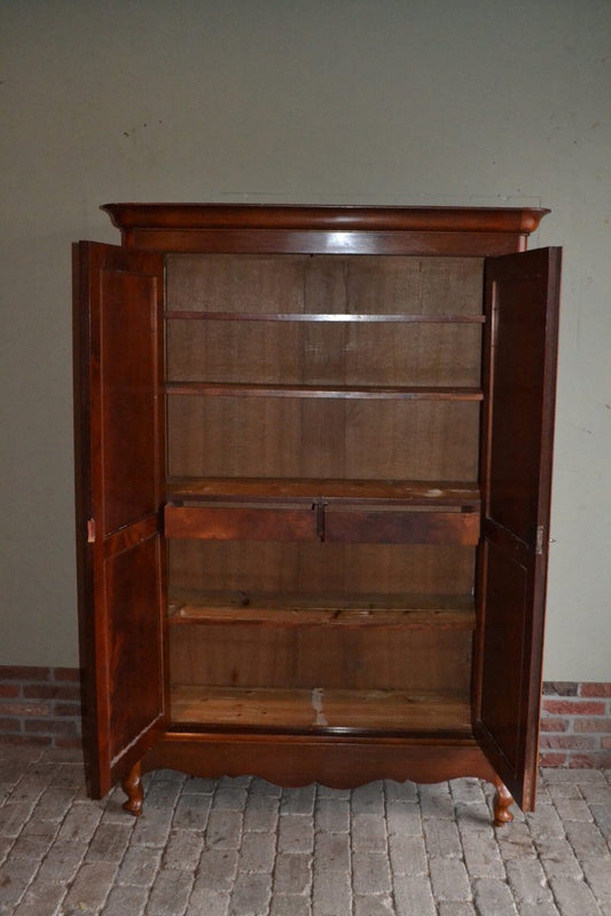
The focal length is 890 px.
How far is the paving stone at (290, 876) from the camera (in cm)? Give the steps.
Edge pixels: (292, 852), (292, 894)
Physical size ~ 12.1 cm
Size in pixels = 894 - 852 = 42 px
Depth = focal length * physical size / size in pixels = 890 * 12.1 / 42 = 256.4 cm
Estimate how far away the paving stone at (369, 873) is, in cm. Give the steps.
Edge pixels: (371, 852), (371, 894)
Physical size ~ 12.3 cm
Size in pixels = 894 - 852 = 42 px
Depth = focal length * physical size / size in pixels = 890 * 12.3 / 42 = 260.6 cm
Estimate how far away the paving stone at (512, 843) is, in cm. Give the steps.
Edge pixels: (495, 840), (533, 840)
Physical size ~ 11.7 cm
Size in pixels = 533 - 495 = 38 px
Depth = focal length * physical size / size in pixels = 890 * 11.7 / 38 = 274.0 cm
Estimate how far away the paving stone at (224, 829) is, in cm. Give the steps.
Edge pixels: (224, 810), (224, 849)
Physical size ~ 12.4 cm
Size in pixels = 849 - 810 = 39 px
Depth = focal length * physical size / size in pixels = 890 * 12.4 / 39 = 283.0 cm
